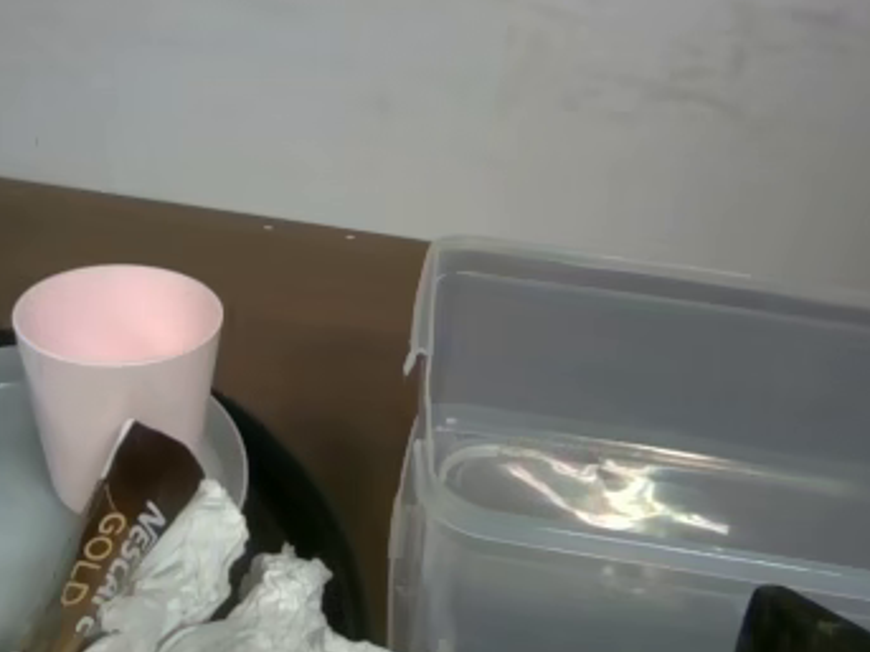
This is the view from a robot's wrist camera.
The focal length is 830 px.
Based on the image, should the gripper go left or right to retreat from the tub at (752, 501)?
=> Left.
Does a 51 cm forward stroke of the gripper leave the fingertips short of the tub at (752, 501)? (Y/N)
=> N.
